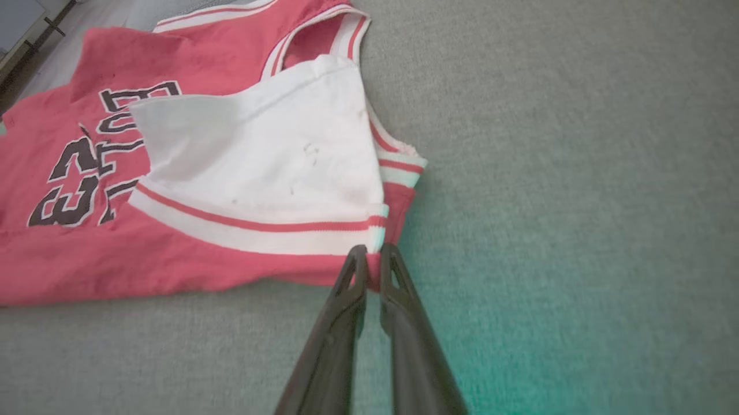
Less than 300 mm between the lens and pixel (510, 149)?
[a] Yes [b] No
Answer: a
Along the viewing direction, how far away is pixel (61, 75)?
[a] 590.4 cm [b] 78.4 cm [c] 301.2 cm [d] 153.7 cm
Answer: d
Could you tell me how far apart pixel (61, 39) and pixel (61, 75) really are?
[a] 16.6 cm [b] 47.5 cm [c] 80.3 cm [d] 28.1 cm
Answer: c
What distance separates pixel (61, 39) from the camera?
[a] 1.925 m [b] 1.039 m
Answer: a
